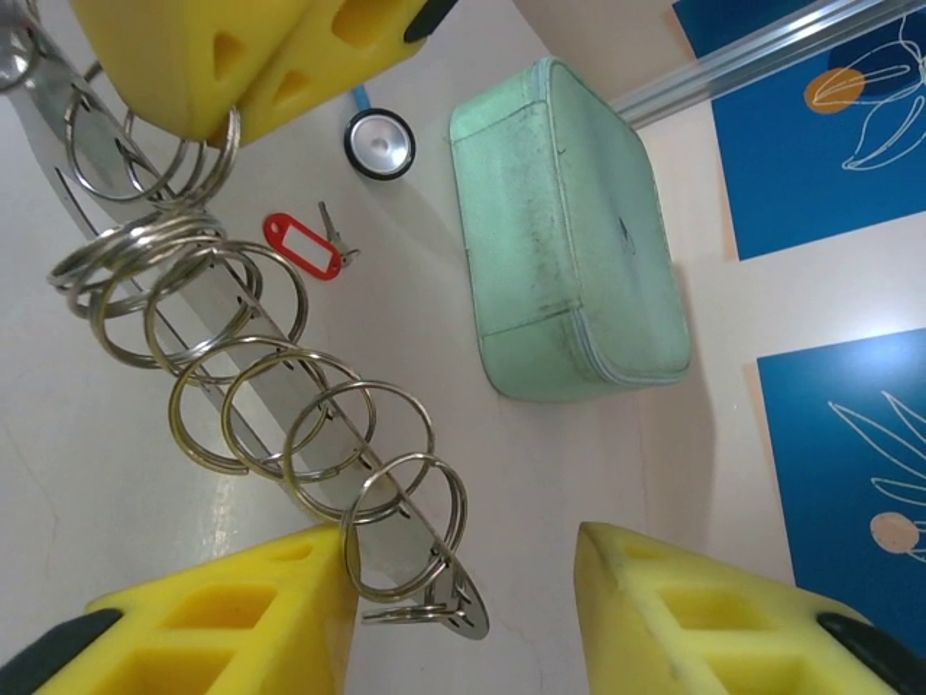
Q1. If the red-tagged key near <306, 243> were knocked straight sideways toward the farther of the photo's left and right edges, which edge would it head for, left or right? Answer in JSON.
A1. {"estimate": "right"}

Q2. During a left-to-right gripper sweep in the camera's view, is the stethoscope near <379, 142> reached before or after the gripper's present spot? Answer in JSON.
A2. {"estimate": "before"}

